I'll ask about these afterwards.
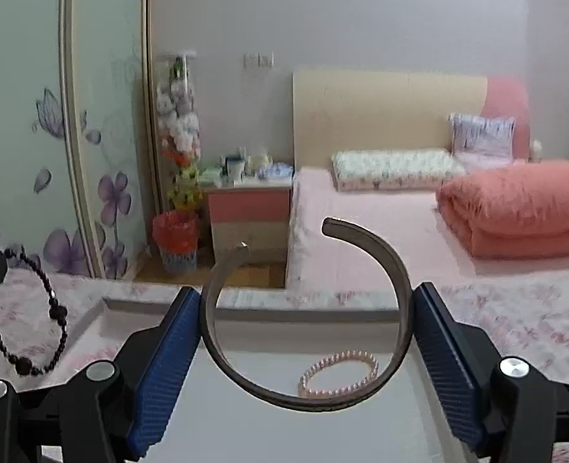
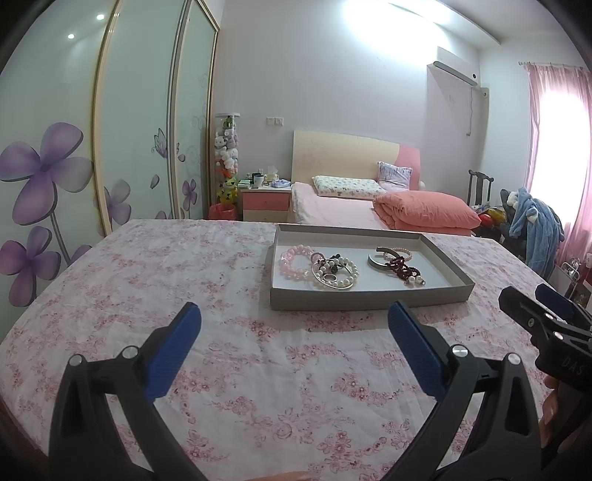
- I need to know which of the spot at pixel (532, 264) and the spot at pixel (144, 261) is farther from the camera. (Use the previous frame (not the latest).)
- The spot at pixel (144, 261).
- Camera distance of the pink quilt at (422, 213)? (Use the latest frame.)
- About 1.24 meters.
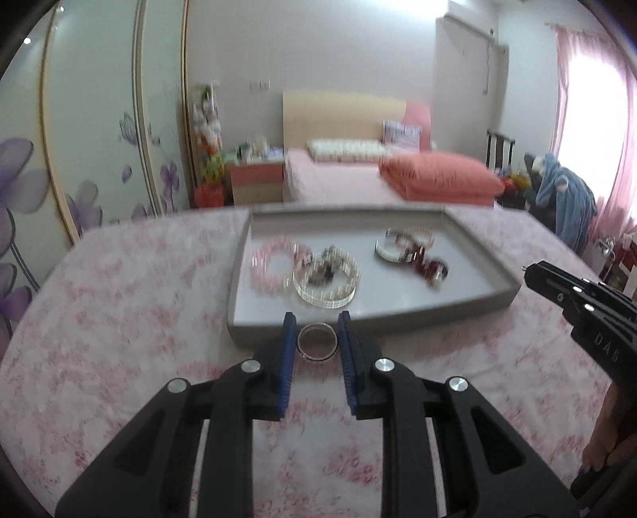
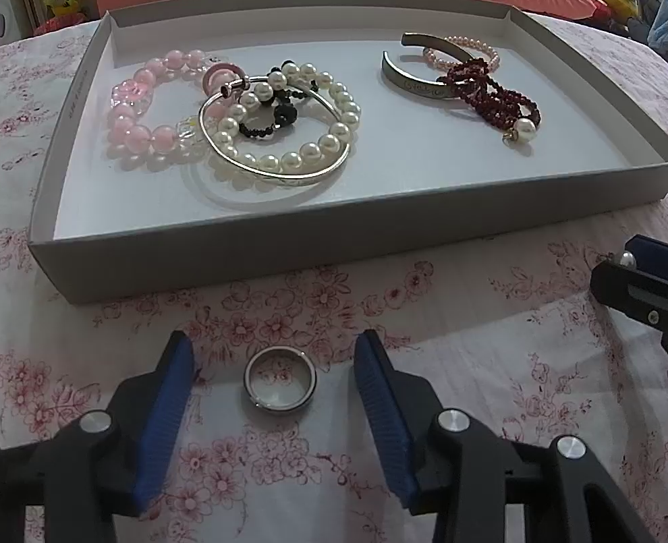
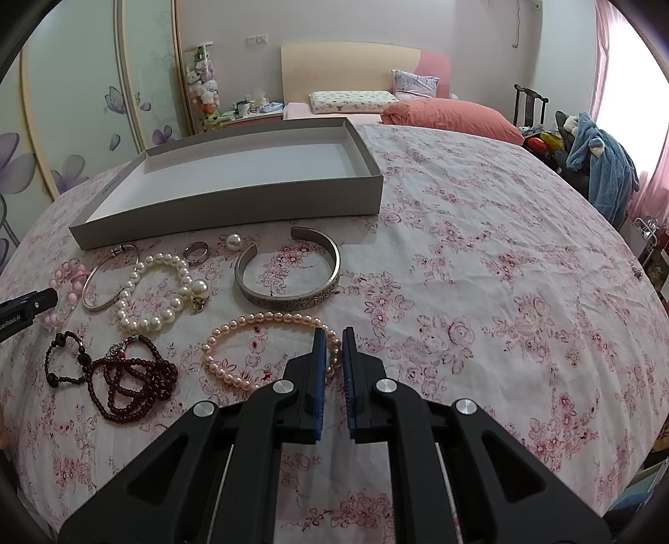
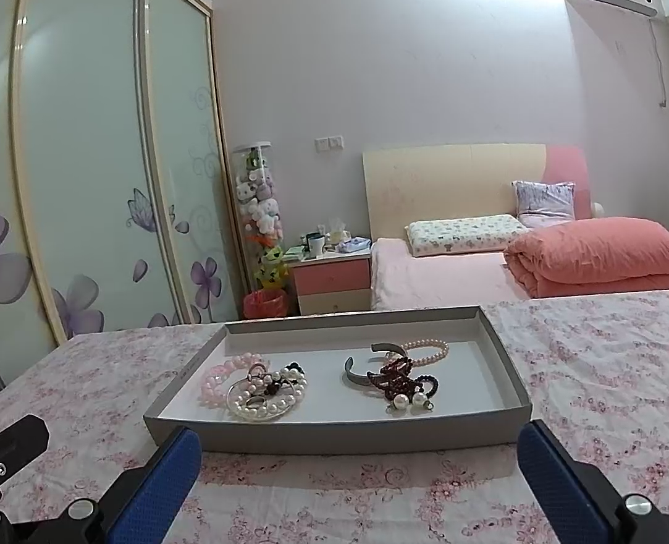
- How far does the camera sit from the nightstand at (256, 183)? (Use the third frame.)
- Estimated at 1.90 meters.
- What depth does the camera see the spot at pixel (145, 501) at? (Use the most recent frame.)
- 0.07 meters, roughly.
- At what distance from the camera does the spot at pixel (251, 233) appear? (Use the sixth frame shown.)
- The depth is 2.32 meters.
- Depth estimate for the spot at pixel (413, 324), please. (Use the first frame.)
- 0.12 meters from the camera.
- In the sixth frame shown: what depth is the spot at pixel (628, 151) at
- Its depth is about 2.04 meters.
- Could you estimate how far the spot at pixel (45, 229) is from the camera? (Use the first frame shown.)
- It's 1.32 meters away.
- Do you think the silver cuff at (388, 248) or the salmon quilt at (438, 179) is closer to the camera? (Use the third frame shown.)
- It looks like the silver cuff is nearer.
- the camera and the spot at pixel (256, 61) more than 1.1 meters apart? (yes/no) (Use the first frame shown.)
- yes
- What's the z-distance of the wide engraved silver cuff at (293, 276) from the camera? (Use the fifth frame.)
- Roughly 0.16 meters.
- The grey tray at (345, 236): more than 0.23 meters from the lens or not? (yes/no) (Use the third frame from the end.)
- no
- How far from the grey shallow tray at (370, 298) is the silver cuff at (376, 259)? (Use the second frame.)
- ~0.15 meters
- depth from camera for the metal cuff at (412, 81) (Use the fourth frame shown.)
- I'd say 0.22 meters.
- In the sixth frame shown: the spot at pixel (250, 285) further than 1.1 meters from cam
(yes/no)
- yes
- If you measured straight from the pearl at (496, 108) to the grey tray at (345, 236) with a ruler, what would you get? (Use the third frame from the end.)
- Just about 0.15 meters.
